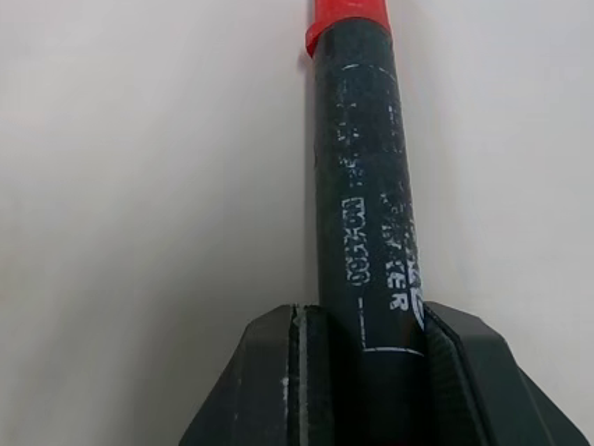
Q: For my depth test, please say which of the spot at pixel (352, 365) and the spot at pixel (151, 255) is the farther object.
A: The spot at pixel (151, 255)
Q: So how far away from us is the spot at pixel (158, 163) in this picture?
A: 0.118 metres
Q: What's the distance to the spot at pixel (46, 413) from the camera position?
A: 0.090 metres
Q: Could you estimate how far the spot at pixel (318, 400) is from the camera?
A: 0.065 metres
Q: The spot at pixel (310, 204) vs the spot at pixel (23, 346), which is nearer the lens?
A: The spot at pixel (23, 346)
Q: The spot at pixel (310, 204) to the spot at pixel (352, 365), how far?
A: 0.045 metres
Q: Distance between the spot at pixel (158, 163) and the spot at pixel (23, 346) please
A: 0.045 metres
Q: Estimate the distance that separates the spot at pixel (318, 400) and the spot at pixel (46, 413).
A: 0.053 metres
